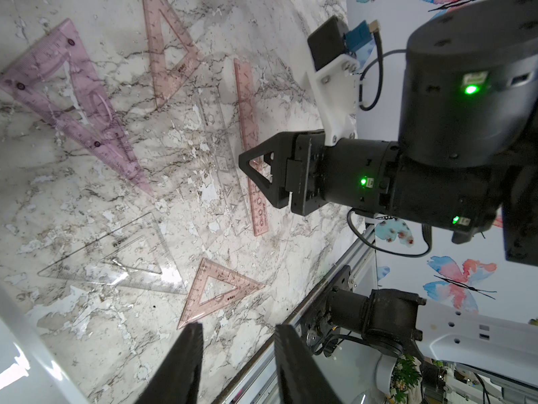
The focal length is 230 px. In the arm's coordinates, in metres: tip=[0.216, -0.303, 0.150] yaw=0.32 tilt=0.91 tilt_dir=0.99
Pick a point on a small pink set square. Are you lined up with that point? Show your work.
Small pink set square: pixel (219, 290)
Going straight down, the gripper lands at: (123, 275)
Gap right in the image ≈ 0.105 m
Gap up in the image ≈ -0.034 m
Image right, in the arm's axes = (cos(yaw), sin(yaw)) = (cos(0.32), sin(0.32)) = (0.949, 0.315)
Image up, in the arm's axes = (-sin(yaw), cos(yaw)) = (-0.315, 0.949)
Move = gap right × image right + gap up × image up = 0.105 × (0.949, 0.315) + (-0.034) × (-0.315, 0.949) = (0.110, 0.001) m
Target = tip + move = (0.216, -0.303) + (0.110, 0.001) = (0.326, -0.302) m
Distance to move = √(0.110² + 0.001²) = 0.110 m
Lined up (within 0.02 m)? 0.110 ≥ 0.02, so no
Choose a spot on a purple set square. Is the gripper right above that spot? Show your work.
Purple set square: pixel (76, 108)
Going straight down, the gripper lands at: (123, 275)
Gap right in the image ≈ -0.037 m
Gap up in the image ≈ 0.122 m
Image right, in the arm's axes = (cos(yaw), sin(yaw)) = (cos(0.32), sin(0.32)) = (0.949, 0.315)
Image up, in the arm's axes = (-sin(yaw), cos(yaw)) = (-0.315, 0.949)
Move = gap right × image right + gap up × image up = -0.037 × (0.949, 0.315) + 0.122 × (-0.315, 0.949) = (-0.074, 0.104) m
Target = tip + move = (0.216, -0.303) + (-0.074, 0.104) = (0.142, -0.199) m
Distance to move = √((-0.074)² + 0.104²) = 0.128 m
Lined up (within 0.02 m)? 0.128 ≥ 0.02, so no
